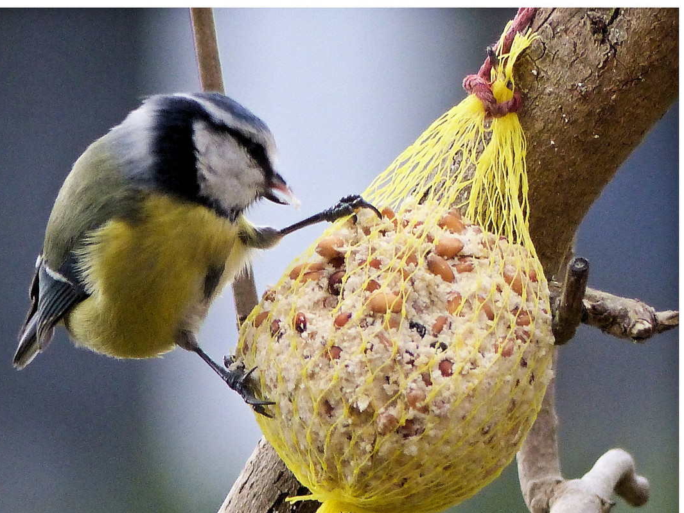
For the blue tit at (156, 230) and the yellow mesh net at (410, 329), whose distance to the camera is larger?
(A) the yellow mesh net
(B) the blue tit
B
